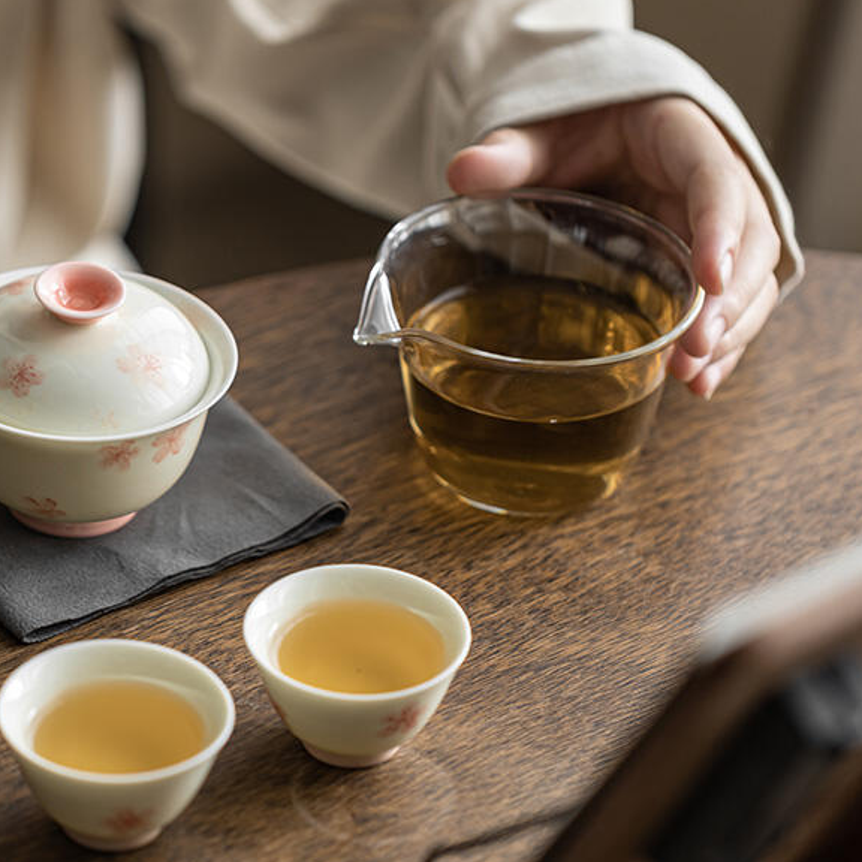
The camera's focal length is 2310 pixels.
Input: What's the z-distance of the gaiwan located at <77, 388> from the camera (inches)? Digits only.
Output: 27.8
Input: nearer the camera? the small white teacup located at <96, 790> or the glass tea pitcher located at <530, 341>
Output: small white teacup
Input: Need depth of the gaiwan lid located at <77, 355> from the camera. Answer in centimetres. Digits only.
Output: 70.6
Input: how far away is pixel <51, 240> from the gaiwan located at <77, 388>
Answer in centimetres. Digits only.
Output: 38.4
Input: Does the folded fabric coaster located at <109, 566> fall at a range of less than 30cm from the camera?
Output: No
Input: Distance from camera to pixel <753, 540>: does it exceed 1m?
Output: No
